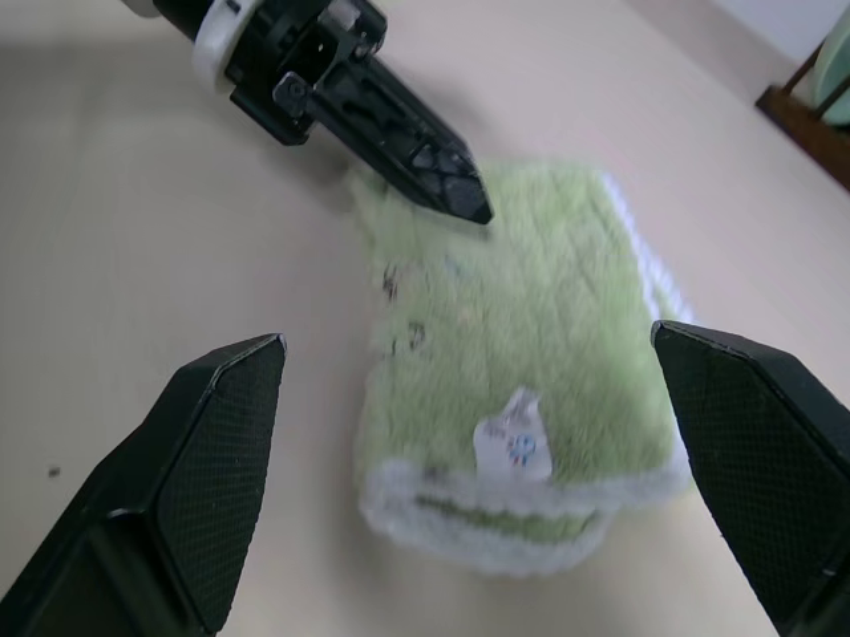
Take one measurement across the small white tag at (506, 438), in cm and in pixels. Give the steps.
Real span ≈ 2.3 cm
Edge pixels: (473, 444), (545, 433)
Apparent span = √((545 − 473)² + (444 − 433)²) = 73 px
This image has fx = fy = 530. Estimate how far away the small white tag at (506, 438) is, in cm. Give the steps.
Distance = focal length × real span / apparent span = 530 × 2.3 / 73 = 16.7 cm
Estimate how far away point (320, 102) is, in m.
0.20
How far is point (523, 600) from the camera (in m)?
0.15
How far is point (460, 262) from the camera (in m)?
0.20
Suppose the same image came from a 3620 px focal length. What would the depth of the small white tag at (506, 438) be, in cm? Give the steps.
Distance = focal length × real span / apparent span = 3620 × 2.3 / 73 = 114.1 cm
